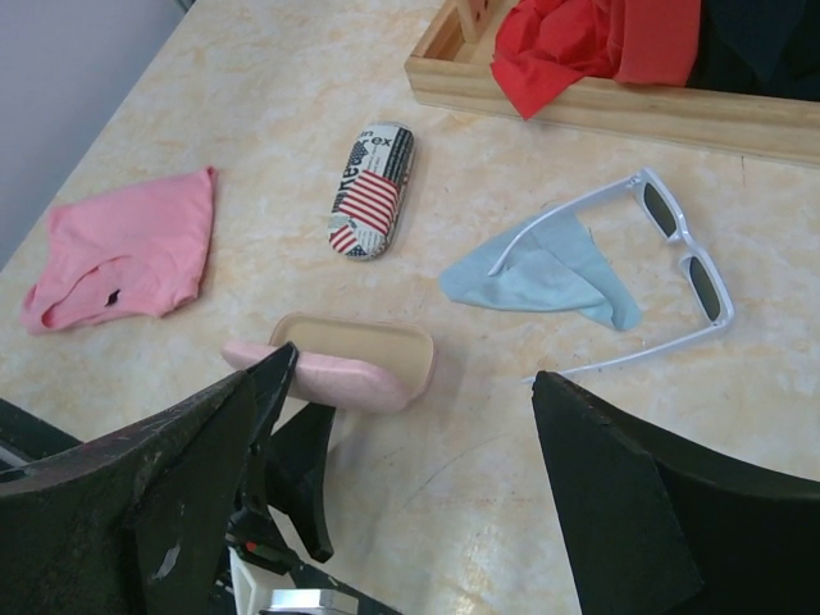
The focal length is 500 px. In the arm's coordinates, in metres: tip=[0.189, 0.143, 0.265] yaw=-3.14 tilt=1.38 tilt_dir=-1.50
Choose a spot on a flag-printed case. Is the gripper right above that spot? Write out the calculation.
Flag-printed case: pixel (372, 191)
Spot straight below the gripper: (503, 499)
Gap right in the picture ≈ -0.098 m
Gap up in the picture ≈ 0.280 m
Picture right, in the arm's axes = (cos(yaw), sin(yaw)) = (cos(-3.14), sin(-3.14)) = (-1.000, -0.002)
Picture up, in the arm's axes = (-sin(yaw), cos(yaw)) = (0.002, -1.000)
Move = gap right × picture right + gap up × picture up = -0.098 × (-1.000, -0.002) + 0.280 × (0.002, -1.000) = (0.099, -0.280) m
Goal = tip + move = (0.189, 0.143) + (0.099, -0.280) = (0.288, -0.137) m
Distance to move = √(0.099² + (-0.280)²) = 0.297 m
Lined up (within 0.02 m)? 0.297 ≥ 0.02, so no
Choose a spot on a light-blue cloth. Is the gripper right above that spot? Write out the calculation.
Light-blue cloth: pixel (556, 269)
Spot straight below the gripper: (503, 499)
Gap right in the picture ≈ 0.062 m
Gap up in the picture ≈ 0.181 m
Picture right, in the arm's axes = (cos(yaw), sin(yaw)) = (cos(-3.14), sin(-3.14)) = (-1.000, -0.002)
Picture up, in the arm's axes = (-sin(yaw), cos(yaw)) = (0.002, -1.000)
Move = gap right × picture right + gap up × picture up = 0.062 × (-1.000, -0.002) + 0.181 × (0.002, -1.000) = (-0.062, -0.181) m
Goal = tip + move = (0.189, 0.143) + (-0.062, -0.181) = (0.127, -0.038) m
Distance to move = √((-0.062)² + (-0.181)²) = 0.191 m
Lined up (within 0.02 m)? 0.191 ≥ 0.02, so no
